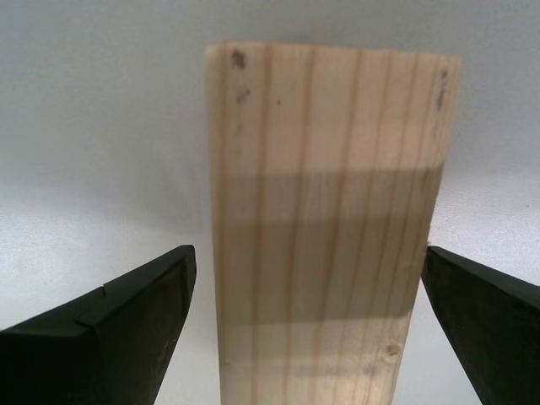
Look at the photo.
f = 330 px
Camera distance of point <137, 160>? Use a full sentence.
From the viewpoint of this photo, point <137, 160> is 11.7 cm away.
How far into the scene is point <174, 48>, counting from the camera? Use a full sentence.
The distance from the camera to point <174, 48> is 10.4 cm.
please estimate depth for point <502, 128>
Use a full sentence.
Judging by eye, point <502, 128> is 11.2 cm from the camera.
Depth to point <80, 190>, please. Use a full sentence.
Along the camera's viewing axis, point <80, 190> is 12.1 cm out.
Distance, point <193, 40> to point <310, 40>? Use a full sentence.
The straight-line distance between point <193, 40> and point <310, 40> is 3.7 cm.
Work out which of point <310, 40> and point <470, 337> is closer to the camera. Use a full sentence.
Between point <310, 40> and point <470, 337>, the lens is nearest to point <470, 337>.
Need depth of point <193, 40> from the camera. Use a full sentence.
The depth of point <193, 40> is 10.3 cm.
